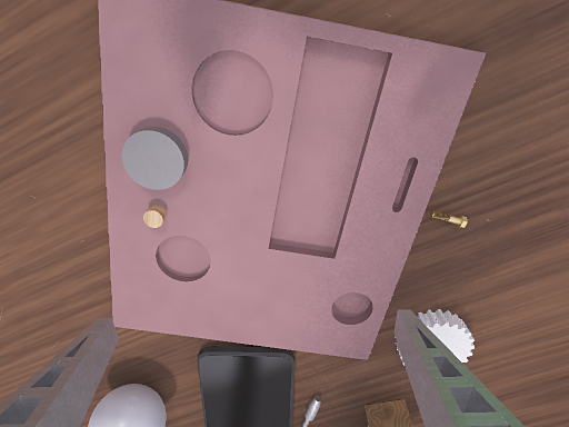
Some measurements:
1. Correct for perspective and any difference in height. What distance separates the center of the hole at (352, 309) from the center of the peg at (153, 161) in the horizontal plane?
about 14.7 centimeters
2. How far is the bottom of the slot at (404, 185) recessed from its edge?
about 0.6 centimeters
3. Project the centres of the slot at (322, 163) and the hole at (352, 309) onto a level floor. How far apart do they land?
about 9.9 centimeters
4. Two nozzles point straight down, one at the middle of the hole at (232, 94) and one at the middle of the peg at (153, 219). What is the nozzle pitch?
about 7.8 centimeters
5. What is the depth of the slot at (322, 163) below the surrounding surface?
about 0.7 centimeters
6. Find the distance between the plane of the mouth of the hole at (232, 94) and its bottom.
about 0.3 centimeters
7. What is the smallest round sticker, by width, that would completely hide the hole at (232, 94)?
about 3.9 centimeters
